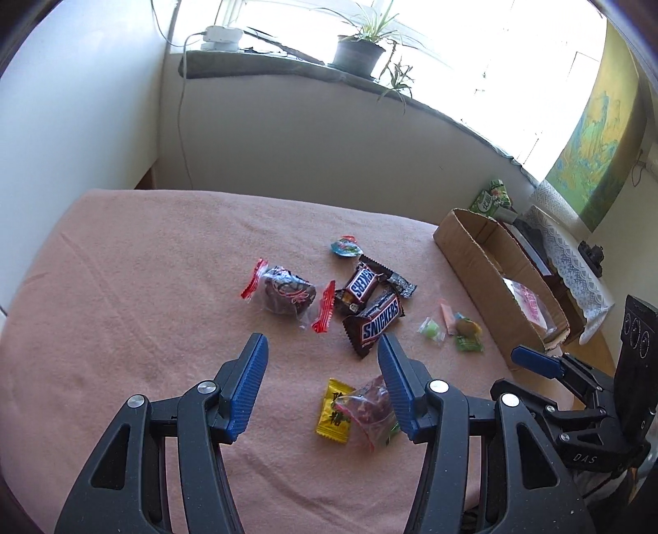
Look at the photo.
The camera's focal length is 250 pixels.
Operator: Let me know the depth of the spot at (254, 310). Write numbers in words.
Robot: twenty-two centimetres
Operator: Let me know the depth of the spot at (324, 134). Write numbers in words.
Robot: sixty-three centimetres
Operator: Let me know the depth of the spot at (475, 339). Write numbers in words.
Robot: twenty-five centimetres
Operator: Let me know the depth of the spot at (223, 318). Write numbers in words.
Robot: twenty centimetres
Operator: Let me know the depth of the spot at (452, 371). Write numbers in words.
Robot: twenty-three centimetres
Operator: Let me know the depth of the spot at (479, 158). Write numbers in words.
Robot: seventy-six centimetres
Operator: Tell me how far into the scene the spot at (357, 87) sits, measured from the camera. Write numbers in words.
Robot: fifty-four centimetres
